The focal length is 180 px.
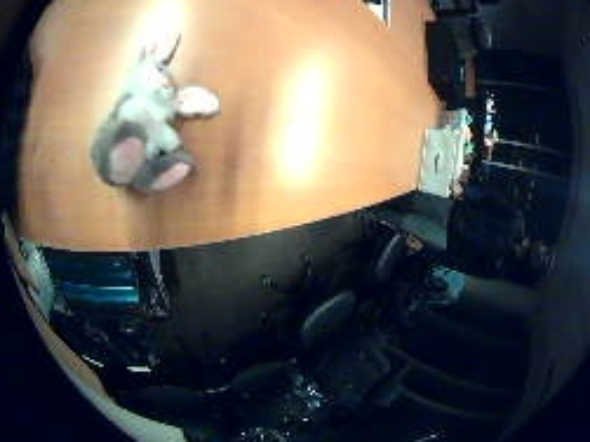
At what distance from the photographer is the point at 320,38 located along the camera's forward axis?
223 millimetres

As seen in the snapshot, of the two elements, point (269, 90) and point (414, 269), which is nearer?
point (269, 90)

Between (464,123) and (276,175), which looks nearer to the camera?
(276,175)

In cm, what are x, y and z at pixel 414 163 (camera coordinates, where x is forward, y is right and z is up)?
(68.5, 57.2, 25.0)

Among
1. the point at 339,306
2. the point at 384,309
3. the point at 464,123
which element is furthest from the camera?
the point at 384,309

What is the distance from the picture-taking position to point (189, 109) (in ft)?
0.58

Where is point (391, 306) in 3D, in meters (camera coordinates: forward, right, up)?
(1.686, 0.991, -0.983)

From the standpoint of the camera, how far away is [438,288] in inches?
53.19

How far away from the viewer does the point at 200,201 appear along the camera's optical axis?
256mm

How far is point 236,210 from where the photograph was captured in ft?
0.97

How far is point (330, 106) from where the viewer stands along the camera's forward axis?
0.31 meters

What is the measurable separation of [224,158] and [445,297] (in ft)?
6.63

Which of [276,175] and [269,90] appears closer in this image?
[269,90]

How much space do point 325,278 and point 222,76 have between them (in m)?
2.04

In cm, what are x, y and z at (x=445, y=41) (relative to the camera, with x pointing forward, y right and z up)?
(33.7, 72.9, 82.3)

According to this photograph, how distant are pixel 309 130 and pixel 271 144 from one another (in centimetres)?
8.6

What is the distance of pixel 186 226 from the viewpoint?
0.26 meters

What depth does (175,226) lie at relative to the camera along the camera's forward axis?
0.812 ft

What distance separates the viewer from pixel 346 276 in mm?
2287

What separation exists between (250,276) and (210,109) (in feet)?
4.31

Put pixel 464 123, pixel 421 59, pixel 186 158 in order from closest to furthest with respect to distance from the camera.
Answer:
pixel 186 158, pixel 421 59, pixel 464 123

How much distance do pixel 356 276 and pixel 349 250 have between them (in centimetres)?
49.0

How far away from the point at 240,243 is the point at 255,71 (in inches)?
43.43
